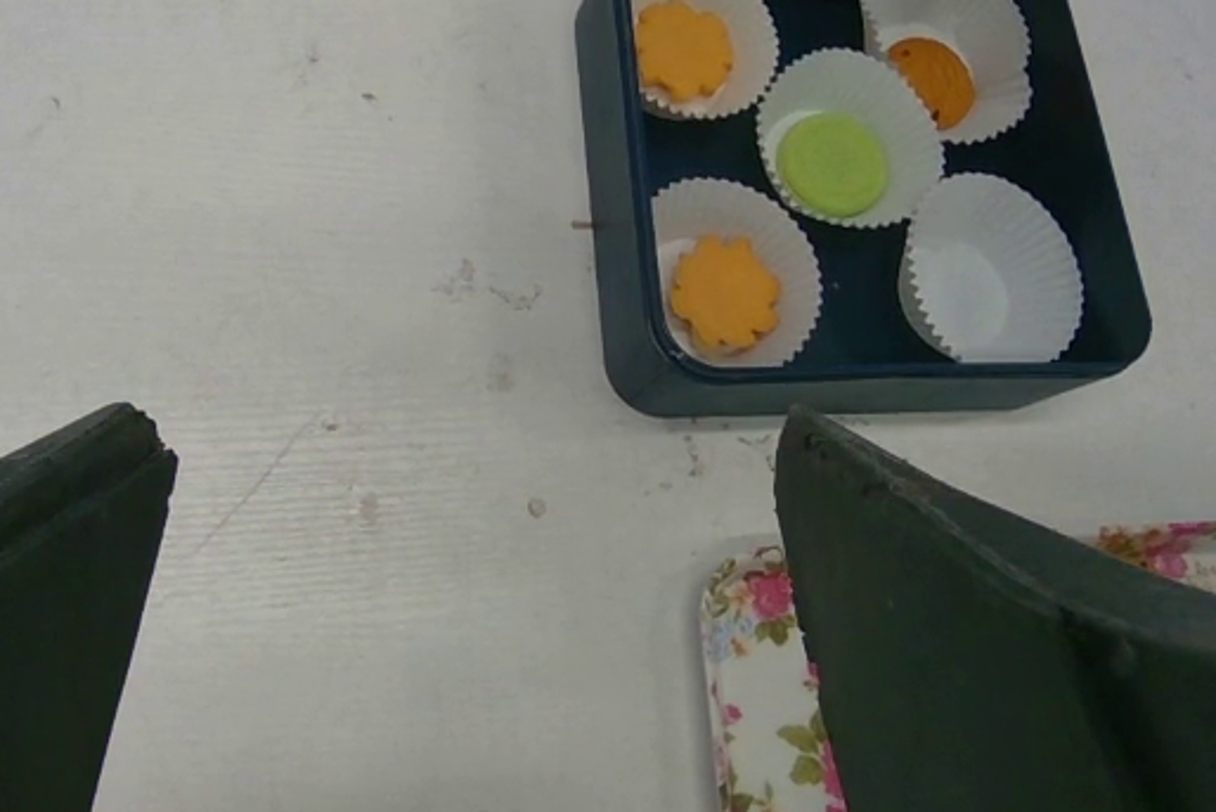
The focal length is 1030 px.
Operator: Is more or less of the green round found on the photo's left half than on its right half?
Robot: less
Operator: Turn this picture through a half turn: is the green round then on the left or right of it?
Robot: left
